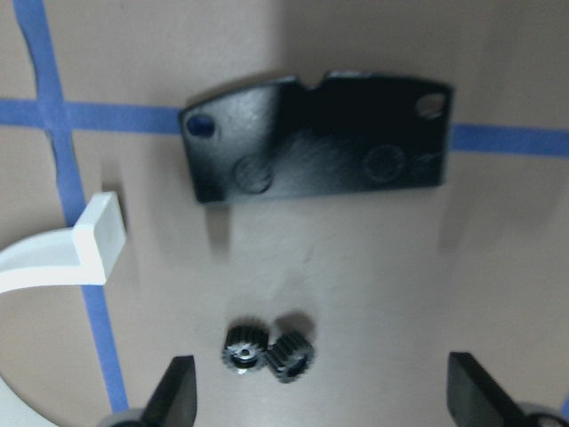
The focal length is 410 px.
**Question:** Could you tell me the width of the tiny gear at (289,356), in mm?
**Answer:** around 20 millimetres

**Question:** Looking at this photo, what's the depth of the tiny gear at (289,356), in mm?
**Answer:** around 184 millimetres

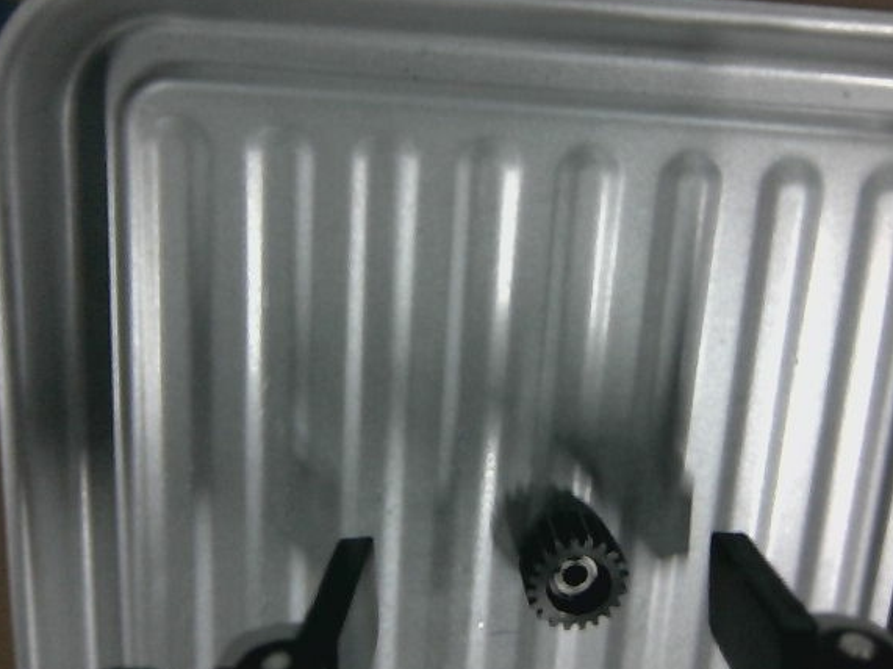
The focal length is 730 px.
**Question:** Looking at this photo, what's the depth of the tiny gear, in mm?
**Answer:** around 152 millimetres

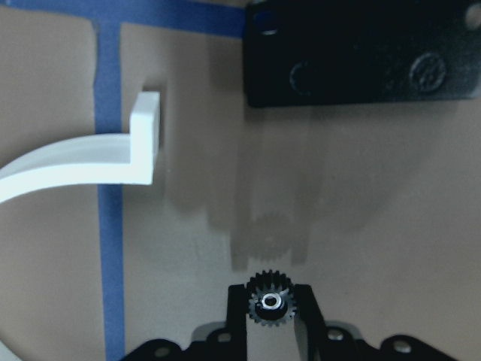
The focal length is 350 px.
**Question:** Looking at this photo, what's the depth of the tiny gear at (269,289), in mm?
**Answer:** around 149 millimetres

